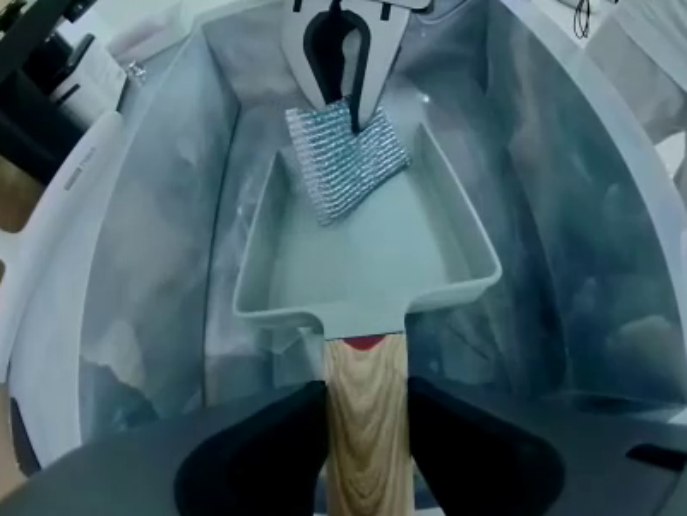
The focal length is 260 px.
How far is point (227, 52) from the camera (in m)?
0.253
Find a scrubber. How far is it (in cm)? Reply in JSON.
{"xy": [345, 160], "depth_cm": 19.8}
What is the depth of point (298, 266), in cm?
16.8
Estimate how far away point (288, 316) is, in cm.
13.7
